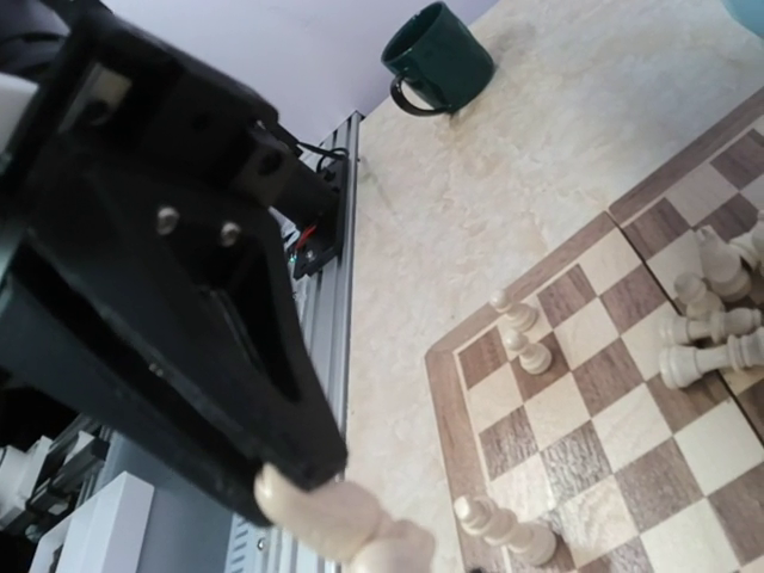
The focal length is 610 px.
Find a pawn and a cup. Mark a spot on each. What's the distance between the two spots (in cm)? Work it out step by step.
Pawn: at (534, 355), depth: about 29.9 cm
Cup: at (433, 54), depth: about 56.4 cm
Difference in the image plane: about 25.9 cm
Depth difference = 56.4 - 29.9 = 26.5 cm
Distance = sqrt(difference in the image plane^2 + depth difference^2) = sqrt(25.9^2 + 26.5^2) = 37.1 cm
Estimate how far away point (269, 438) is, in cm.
11.1
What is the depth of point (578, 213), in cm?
39.0
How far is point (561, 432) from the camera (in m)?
0.274
